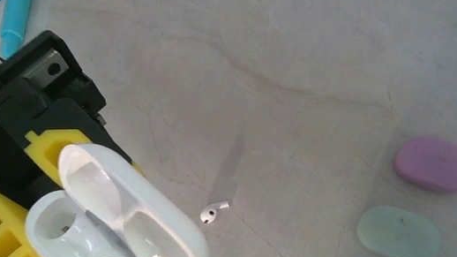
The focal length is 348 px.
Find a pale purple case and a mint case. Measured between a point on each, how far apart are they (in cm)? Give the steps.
Pale purple case: at (434, 164), depth ≈ 29.1 cm
Mint case: at (398, 234), depth ≈ 27.9 cm
Offset in the image plane ≈ 6.8 cm
Depth offset = 29.1 - 27.9 = 1.2 cm
Straight-line distance = √(offset in the image plane² + depth offset²) = √(6.8² + 1.2²) = 6.9 cm
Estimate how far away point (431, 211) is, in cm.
30.2
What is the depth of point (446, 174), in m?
0.286
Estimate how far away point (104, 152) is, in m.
0.107
